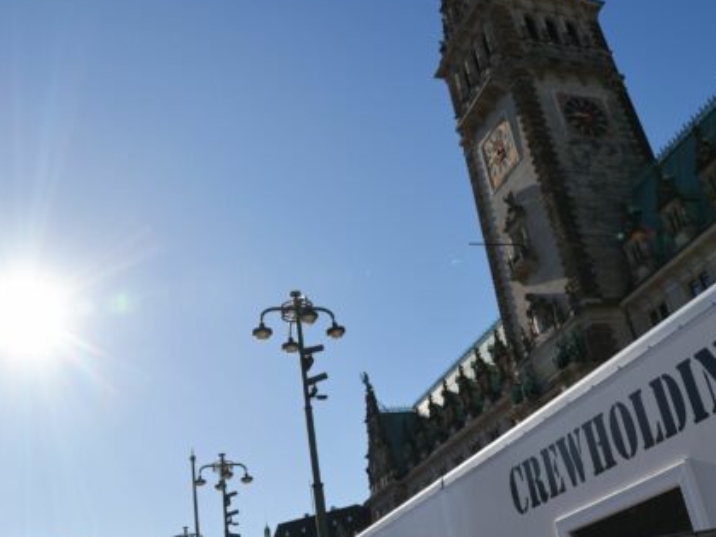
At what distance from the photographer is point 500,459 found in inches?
336

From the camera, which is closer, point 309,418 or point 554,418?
point 554,418

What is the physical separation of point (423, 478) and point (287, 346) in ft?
161

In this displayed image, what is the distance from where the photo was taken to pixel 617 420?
22.2 feet

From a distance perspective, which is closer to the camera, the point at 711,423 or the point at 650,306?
the point at 711,423

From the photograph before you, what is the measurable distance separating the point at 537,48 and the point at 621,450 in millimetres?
44058

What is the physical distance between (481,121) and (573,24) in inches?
364

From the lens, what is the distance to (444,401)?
63431mm

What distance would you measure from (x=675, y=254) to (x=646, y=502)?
3155 cm

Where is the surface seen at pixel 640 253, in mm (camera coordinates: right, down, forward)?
(14724, -801, 38795)

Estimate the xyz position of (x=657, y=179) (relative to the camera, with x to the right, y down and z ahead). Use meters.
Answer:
(16.03, -4.74, 39.80)

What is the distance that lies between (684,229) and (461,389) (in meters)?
27.5

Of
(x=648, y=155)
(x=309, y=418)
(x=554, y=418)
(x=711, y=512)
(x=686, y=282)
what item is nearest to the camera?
(x=711, y=512)

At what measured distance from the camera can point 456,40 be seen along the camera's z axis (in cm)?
5280

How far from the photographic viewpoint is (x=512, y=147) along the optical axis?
150 ft

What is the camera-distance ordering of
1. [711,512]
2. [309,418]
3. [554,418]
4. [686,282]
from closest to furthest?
[711,512], [554,418], [309,418], [686,282]

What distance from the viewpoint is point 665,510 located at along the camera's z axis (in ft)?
20.7

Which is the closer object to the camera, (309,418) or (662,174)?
(309,418)

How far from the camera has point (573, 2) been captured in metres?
51.3

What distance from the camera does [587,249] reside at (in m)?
40.7

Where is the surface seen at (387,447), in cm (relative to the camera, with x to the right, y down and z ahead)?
(296, 1698, 7216)

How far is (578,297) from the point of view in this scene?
127ft

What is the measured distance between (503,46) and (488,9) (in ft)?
12.3
